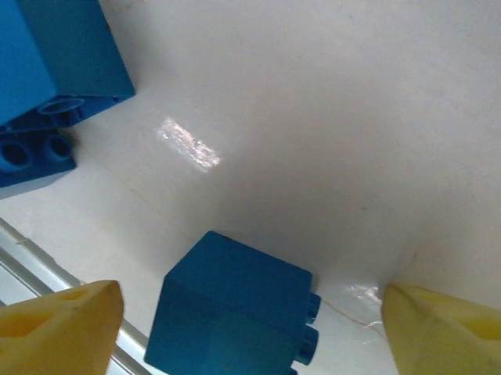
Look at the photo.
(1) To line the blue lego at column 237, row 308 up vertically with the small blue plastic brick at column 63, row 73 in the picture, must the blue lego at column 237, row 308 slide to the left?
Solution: yes
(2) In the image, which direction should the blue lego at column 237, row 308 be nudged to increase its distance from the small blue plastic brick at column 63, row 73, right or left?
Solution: right
